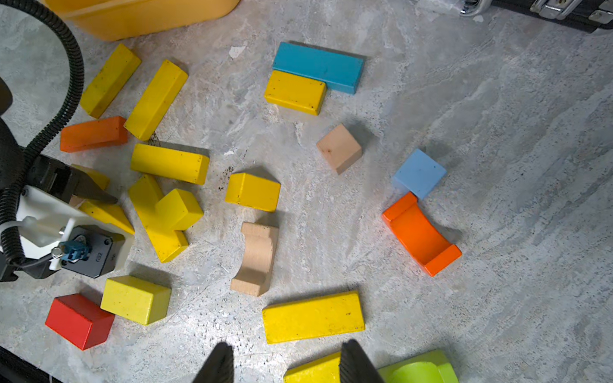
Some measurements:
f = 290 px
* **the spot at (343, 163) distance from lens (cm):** 27
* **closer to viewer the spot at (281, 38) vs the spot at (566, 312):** spot at (566, 312)
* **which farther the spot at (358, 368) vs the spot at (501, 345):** spot at (501, 345)
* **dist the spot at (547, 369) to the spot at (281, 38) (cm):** 37
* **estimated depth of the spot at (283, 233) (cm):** 29
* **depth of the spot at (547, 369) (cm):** 25
